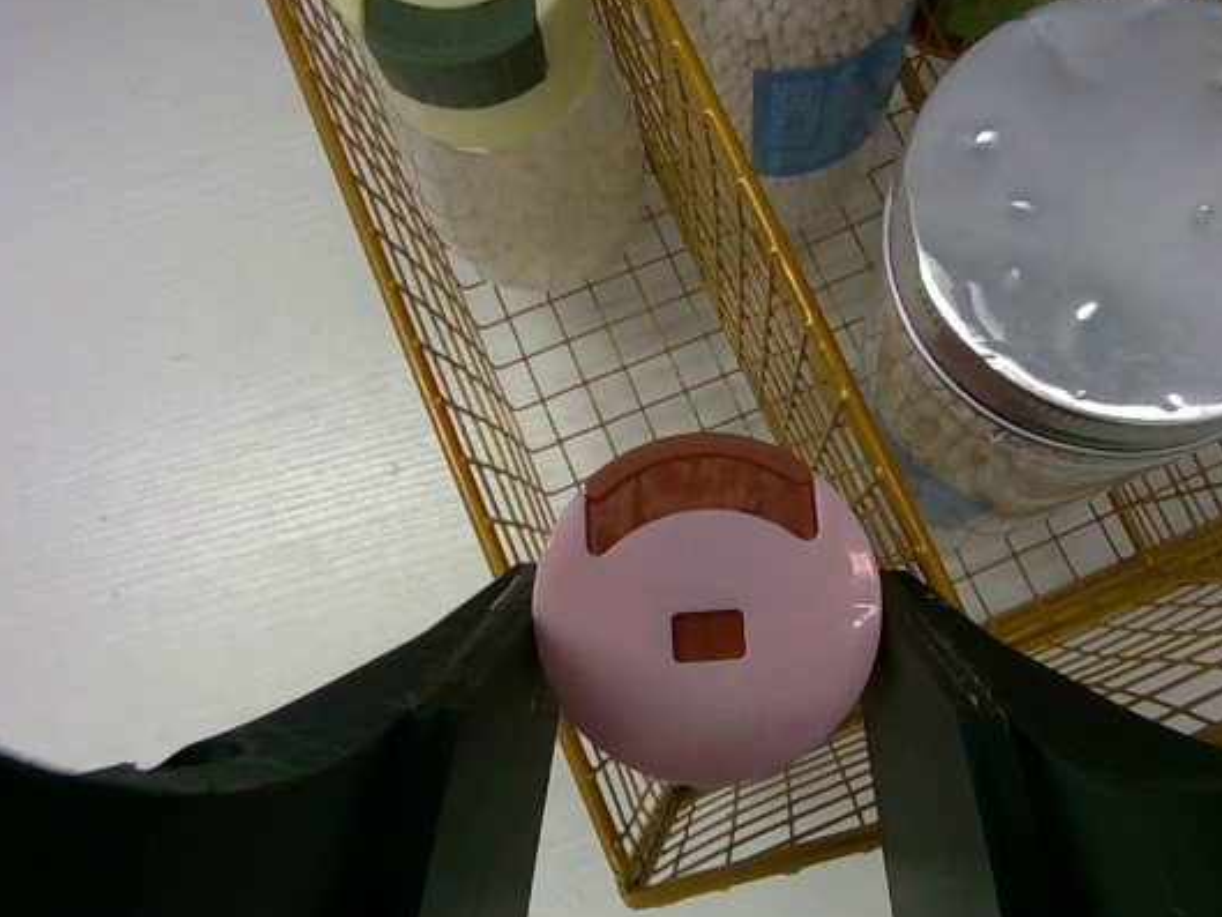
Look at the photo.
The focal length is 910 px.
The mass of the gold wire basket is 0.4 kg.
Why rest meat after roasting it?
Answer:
Resting lets the juices settle back into the meat so it stays moist when cut.
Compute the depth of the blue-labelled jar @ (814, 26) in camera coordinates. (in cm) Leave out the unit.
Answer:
16.1
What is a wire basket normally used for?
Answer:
It is normally used for holding and organizing items.
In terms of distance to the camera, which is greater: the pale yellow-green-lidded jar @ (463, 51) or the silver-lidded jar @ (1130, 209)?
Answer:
pale yellow-green-lidded jar
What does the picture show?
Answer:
A gripper holds a round pink-topped container over a gold wire basket on a white surface, with other containers of small white items in the basket's compartments.
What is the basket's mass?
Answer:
The basket's mass is 0.4 kg.
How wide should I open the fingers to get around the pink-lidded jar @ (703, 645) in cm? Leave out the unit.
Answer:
4.7
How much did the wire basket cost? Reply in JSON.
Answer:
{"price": null, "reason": "can't tell from the photo"}
